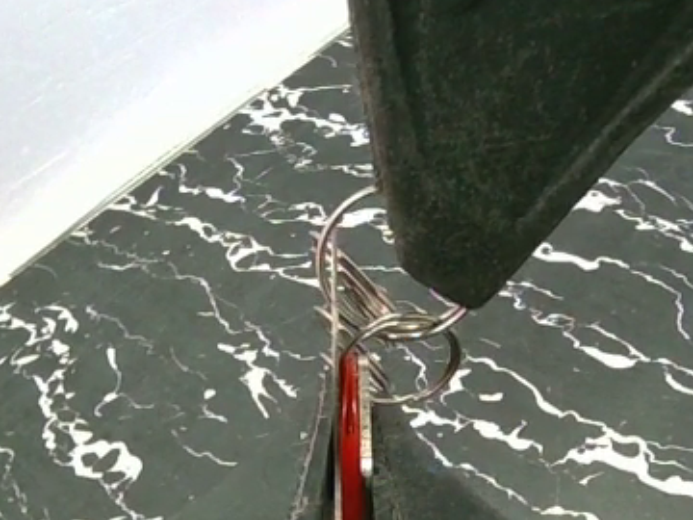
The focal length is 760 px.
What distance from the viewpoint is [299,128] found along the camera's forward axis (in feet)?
1.948

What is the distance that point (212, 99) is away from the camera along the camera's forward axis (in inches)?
24.82

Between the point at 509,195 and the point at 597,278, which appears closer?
the point at 509,195

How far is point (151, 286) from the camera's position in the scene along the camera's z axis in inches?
18.93

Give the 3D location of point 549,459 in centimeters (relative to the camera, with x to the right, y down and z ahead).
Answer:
(9.4, 9.2, 34.1)

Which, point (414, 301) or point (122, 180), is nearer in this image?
point (414, 301)

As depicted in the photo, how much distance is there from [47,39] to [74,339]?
0.212 metres

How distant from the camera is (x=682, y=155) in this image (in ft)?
1.609

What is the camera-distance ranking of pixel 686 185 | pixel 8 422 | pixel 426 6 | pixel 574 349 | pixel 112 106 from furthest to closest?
pixel 112 106
pixel 686 185
pixel 8 422
pixel 574 349
pixel 426 6

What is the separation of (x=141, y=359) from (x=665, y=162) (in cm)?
35.0

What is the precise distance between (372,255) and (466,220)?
0.387 meters

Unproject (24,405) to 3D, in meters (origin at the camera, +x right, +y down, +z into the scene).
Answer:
(-0.182, 0.082, 0.422)

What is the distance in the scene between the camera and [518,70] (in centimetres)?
7.3

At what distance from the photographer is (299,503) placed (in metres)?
0.088

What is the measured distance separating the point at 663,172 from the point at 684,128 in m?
0.053

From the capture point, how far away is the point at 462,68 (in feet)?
0.240

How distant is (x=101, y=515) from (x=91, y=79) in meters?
0.326

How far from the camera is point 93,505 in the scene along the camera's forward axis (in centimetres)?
36.4

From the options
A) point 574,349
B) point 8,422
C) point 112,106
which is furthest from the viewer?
point 112,106

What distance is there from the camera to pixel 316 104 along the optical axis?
615 mm

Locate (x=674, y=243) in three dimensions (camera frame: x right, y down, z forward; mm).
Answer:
(189, -9, 432)

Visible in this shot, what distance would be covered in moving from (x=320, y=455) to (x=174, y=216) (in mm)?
447

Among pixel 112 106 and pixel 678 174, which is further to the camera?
pixel 112 106
